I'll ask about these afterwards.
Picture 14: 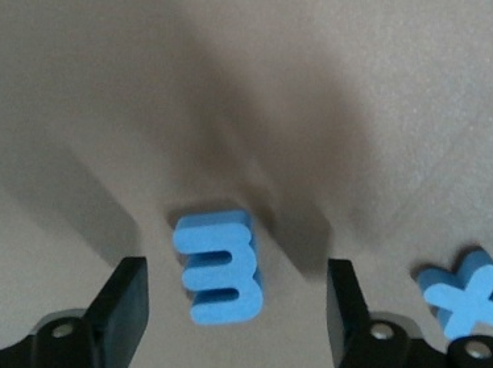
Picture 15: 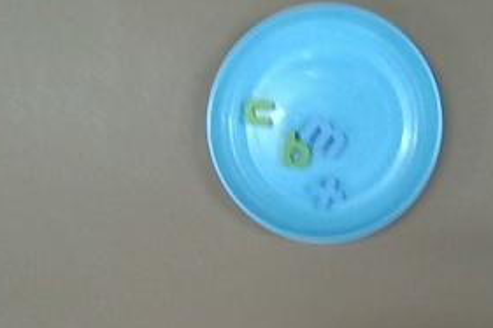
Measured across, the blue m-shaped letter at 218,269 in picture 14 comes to 2 centimeters.
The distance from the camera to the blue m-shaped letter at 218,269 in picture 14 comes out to 16 centimeters.
